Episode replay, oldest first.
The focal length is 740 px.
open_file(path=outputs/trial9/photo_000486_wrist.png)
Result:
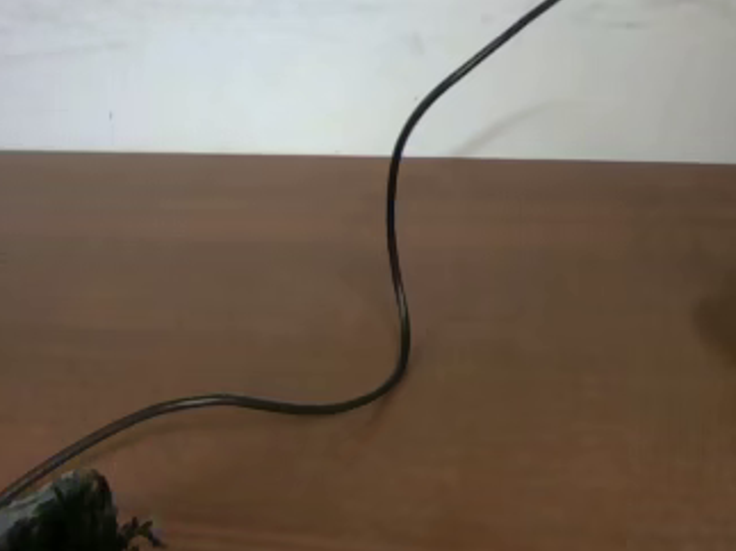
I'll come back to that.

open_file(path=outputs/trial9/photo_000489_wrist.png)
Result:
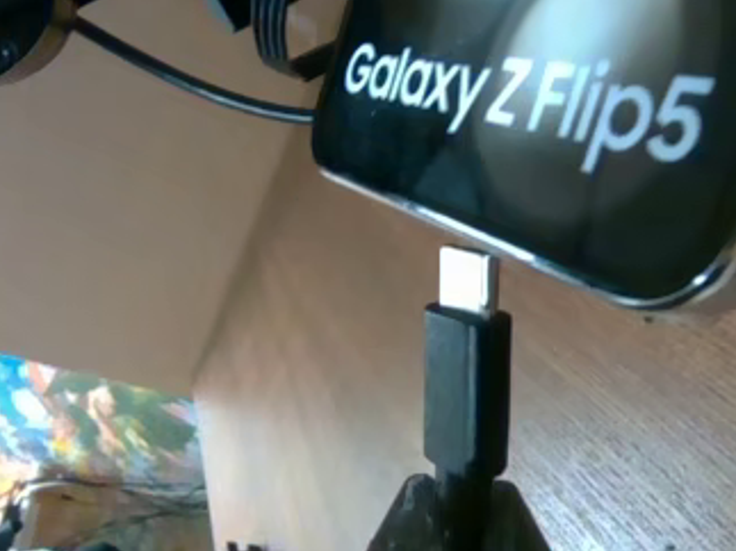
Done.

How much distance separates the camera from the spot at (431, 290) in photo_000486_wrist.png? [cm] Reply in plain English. 45.4 cm.
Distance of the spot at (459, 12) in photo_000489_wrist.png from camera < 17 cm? yes
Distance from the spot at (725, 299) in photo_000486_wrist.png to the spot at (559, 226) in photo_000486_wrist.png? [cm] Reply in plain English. 13.0 cm
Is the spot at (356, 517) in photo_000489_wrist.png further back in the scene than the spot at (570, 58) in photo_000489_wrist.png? yes
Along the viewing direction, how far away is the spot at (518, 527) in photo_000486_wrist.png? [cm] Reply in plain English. The camera is 29.9 cm from the spot at (518, 527) in photo_000486_wrist.png.
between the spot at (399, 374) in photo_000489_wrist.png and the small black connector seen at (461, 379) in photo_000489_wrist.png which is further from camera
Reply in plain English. Probably the spot at (399, 374) in photo_000489_wrist.png.
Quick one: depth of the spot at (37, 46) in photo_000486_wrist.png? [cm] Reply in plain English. Close to 64.3 cm.
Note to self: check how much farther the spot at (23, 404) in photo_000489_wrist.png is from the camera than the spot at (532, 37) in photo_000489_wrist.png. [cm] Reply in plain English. The gap is 210.9 cm.
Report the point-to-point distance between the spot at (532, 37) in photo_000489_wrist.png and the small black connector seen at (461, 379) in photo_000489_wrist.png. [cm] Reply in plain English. Somewhere around 3.9 cm.
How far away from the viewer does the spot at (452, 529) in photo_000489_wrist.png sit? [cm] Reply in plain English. I'd estimate 8.1 cm.
